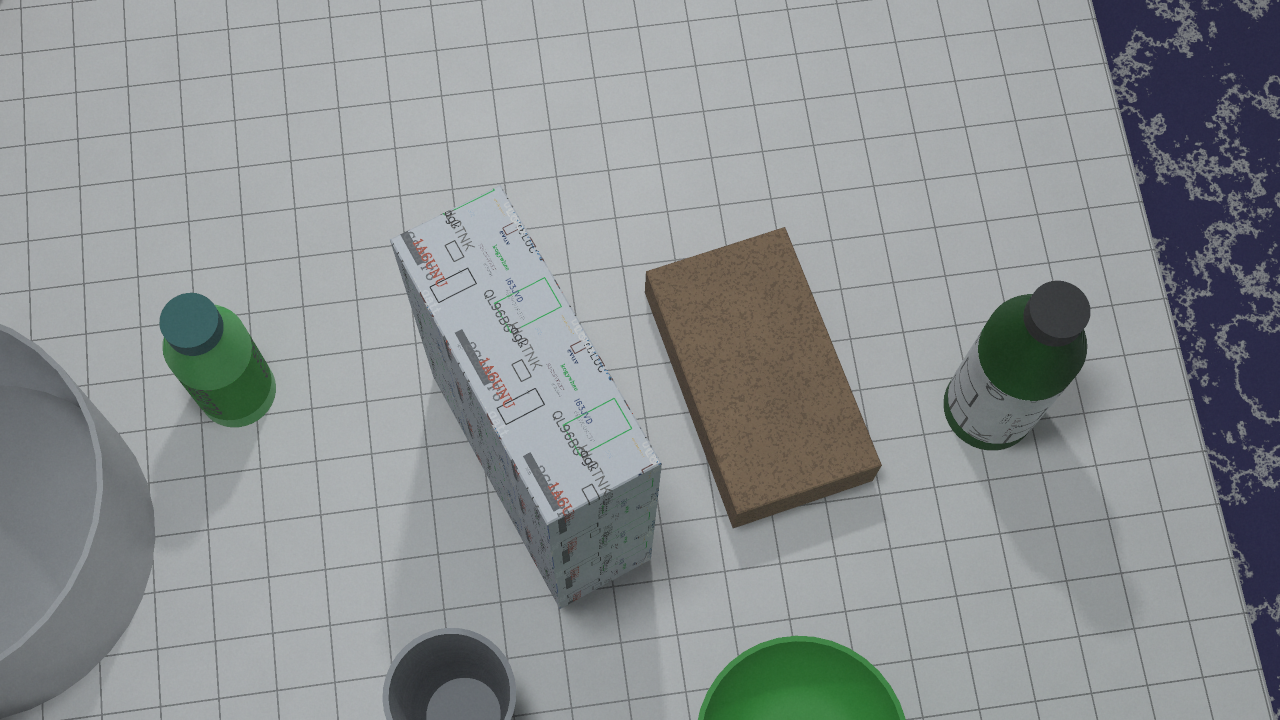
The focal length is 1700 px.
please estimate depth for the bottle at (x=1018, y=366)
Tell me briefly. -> 863 millimetres.
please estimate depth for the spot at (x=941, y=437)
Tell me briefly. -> 982 millimetres.
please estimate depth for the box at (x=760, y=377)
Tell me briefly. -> 953 millimetres.
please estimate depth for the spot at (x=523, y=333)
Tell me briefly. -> 776 millimetres.
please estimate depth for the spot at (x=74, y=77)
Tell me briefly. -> 1045 millimetres.
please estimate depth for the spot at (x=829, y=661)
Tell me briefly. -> 920 millimetres.
